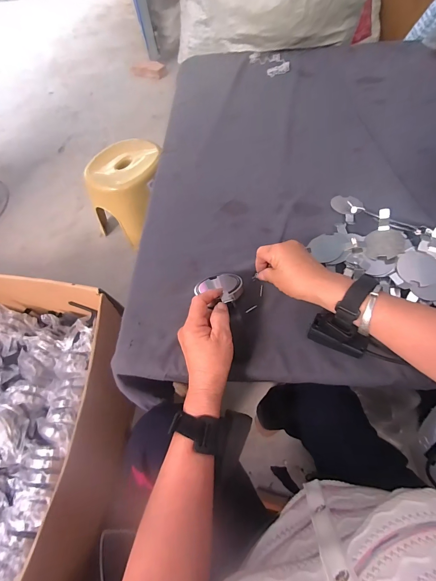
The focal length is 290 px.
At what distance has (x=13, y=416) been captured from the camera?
576mm

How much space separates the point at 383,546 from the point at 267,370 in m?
0.200

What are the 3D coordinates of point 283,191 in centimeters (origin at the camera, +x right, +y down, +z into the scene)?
(12.6, -18.9, 54.9)

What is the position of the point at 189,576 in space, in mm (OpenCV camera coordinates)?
(-25, 249, 250)

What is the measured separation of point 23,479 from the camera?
51.6 centimetres

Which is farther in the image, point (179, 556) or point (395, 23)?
point (395, 23)

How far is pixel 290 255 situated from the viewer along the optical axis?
37.8 centimetres

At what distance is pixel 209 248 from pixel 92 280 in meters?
0.863

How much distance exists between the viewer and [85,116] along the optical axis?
174.1 centimetres

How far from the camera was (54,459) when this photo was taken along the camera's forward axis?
0.542 m

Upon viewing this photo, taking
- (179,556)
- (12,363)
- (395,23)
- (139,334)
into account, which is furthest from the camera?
(395,23)

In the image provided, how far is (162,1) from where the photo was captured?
1822 millimetres

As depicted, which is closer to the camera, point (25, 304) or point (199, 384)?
point (199, 384)

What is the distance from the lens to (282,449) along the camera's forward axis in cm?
74.3

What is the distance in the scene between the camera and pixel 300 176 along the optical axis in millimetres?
570

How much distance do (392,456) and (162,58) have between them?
2.445 meters

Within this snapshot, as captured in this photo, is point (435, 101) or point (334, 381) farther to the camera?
point (435, 101)

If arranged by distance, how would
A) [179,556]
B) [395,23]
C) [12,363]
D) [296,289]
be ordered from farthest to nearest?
1. [395,23]
2. [12,363]
3. [296,289]
4. [179,556]

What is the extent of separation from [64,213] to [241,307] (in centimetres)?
118.8

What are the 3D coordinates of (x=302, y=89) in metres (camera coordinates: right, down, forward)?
(0.215, -0.513, 0.732)

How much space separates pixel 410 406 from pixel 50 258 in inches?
50.16

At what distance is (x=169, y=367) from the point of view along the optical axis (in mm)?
398

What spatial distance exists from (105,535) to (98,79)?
2.466 metres
